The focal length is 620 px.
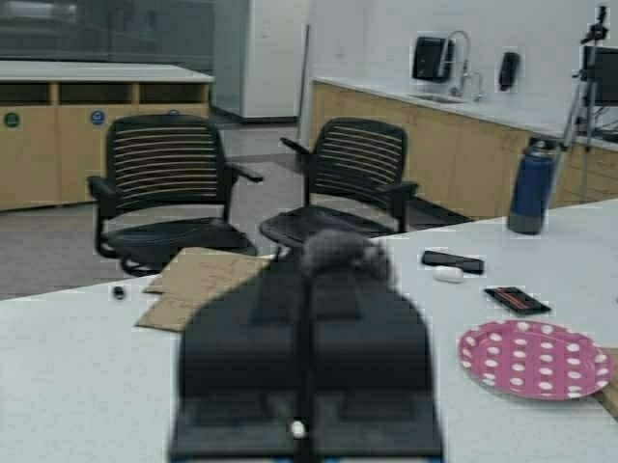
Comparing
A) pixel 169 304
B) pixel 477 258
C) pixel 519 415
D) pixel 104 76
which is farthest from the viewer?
pixel 104 76

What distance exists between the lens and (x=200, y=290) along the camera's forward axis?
100.9 cm

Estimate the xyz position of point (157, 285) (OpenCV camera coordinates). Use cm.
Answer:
(-28.5, 11.1, 101.8)

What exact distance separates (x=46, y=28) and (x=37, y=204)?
1983 mm

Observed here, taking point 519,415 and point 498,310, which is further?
point 498,310

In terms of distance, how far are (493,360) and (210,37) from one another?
5226 millimetres

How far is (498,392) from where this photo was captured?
2.675 feet

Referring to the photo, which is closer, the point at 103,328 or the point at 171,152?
the point at 103,328

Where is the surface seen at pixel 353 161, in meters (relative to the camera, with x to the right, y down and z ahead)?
(0.078, -0.200, 2.197)

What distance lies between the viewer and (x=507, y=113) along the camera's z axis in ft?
12.412

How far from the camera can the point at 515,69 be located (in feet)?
12.749

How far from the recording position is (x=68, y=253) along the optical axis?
9.932ft

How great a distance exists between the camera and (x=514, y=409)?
0.780 m

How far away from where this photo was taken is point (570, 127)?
3.164 m

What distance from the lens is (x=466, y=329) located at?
0.971 m

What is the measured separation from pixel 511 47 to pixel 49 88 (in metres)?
2.737

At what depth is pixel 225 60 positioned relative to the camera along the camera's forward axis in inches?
218.50

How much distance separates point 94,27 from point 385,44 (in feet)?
7.617

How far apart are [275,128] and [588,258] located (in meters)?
4.601

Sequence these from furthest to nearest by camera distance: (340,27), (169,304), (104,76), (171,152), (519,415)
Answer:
(340,27), (104,76), (171,152), (169,304), (519,415)

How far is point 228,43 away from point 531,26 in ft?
9.036

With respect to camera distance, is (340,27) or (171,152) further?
(340,27)

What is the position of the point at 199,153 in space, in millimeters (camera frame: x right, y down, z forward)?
(-429, -208, 2015)
